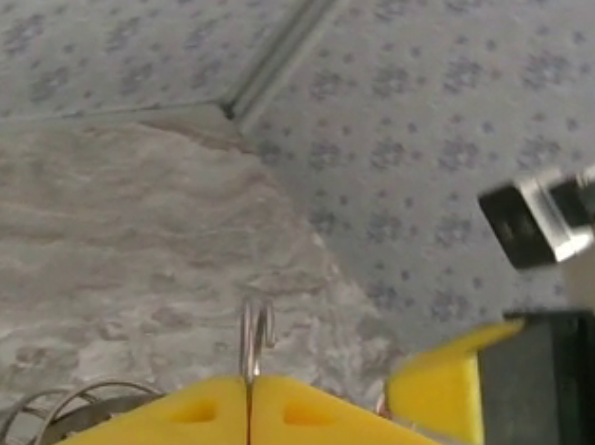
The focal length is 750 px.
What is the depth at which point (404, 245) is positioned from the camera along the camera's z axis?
2.938 ft

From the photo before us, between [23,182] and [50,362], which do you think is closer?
[50,362]

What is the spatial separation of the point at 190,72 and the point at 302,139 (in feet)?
0.567

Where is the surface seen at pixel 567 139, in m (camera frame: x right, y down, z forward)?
(0.271, -0.085, 0.767)

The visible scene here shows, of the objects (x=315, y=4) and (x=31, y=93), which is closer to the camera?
(x=31, y=93)

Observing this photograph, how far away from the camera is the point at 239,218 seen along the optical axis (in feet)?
2.629

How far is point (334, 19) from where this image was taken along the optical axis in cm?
88.4

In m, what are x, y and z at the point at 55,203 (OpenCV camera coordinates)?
(-0.216, -0.017, 0.652)

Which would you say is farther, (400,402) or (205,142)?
(205,142)

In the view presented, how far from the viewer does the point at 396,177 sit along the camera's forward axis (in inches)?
34.74

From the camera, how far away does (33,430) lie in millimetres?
512

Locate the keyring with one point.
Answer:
[258, 332]

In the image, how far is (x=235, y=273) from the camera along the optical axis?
74.0 centimetres

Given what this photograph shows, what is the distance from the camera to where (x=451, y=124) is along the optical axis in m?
0.832

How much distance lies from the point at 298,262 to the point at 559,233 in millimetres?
500

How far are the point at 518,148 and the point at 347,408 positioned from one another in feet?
2.474

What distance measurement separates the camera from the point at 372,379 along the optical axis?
2.507 feet

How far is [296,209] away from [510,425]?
1.939 ft
